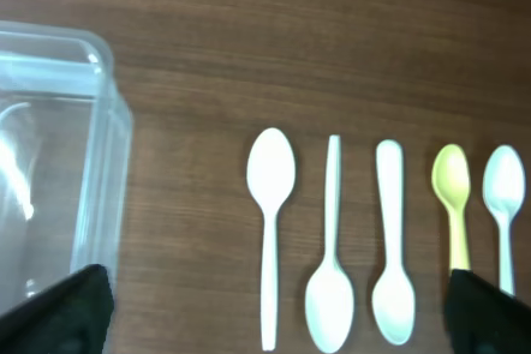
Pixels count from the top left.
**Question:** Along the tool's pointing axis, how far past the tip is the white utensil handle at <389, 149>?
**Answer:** roughly 22.9 centimetres

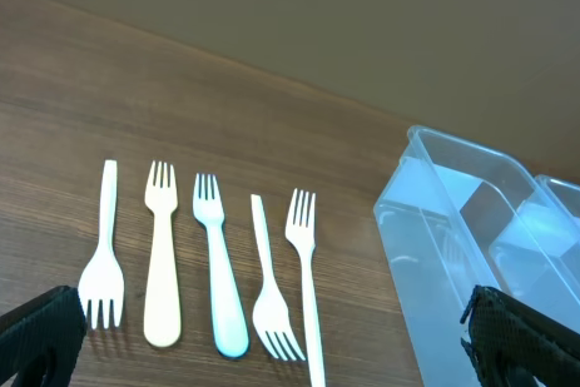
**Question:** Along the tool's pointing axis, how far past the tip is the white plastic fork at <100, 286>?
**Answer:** roughly 12.2 centimetres

